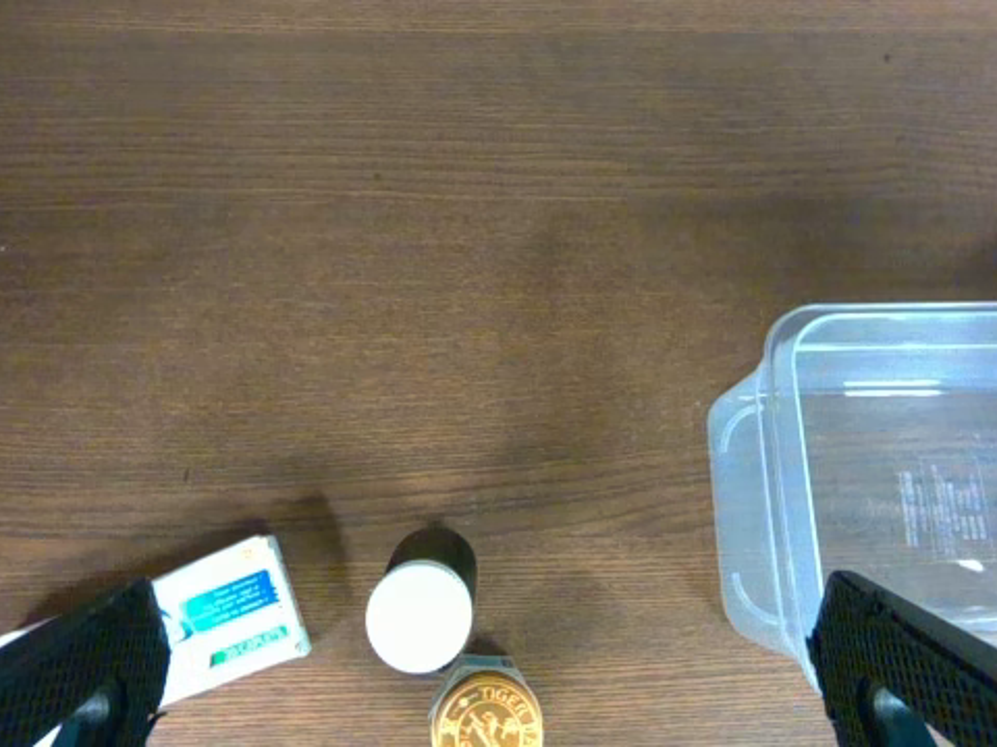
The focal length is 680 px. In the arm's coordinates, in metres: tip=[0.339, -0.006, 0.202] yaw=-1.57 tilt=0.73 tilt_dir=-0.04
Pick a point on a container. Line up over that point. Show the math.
Container: pixel (935, 432)
Where the gripper would land: (479, 590)
Error right in the picture ≈ 0.222 m
Error up in the picture ≈ 0.071 m
Picture right, in the arm's axes = (cos(yaw), sin(yaw)) = (cos(-1.57), sin(-1.57)) = (0.001, -1.000)
Picture up, in the arm's axes = (-sin(yaw), cos(yaw)) = (1.000, 0.001)
Move = error right × picture right + error up × picture up = 0.222 × (0.001, -1.000) + 0.071 × (1.000, 0.001) = (0.071, -0.222) m
Target = tip + move = (0.339, -0.006) + (0.071, -0.222) = (0.410, -0.228) m
Distance to move = √(0.071² + (-0.222)²) = 0.233 m
Lined up before moving (within 0.02 m)? 0.233 ≥ 0.02, so no
